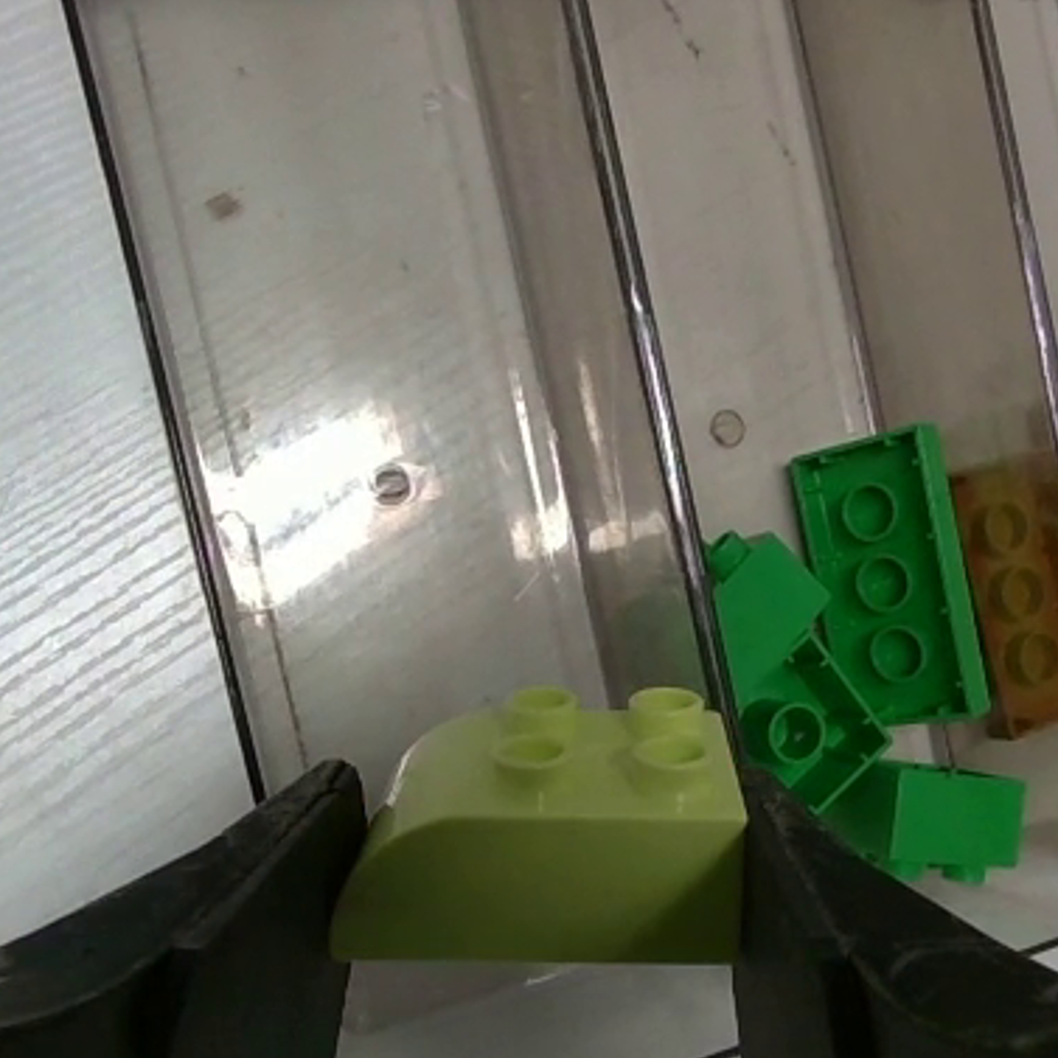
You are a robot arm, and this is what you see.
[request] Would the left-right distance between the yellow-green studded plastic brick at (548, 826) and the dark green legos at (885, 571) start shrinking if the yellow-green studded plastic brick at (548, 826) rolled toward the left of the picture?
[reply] no
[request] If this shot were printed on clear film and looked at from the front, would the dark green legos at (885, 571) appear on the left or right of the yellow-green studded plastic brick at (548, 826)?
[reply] right
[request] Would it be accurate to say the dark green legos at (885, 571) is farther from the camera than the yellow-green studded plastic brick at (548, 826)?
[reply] yes
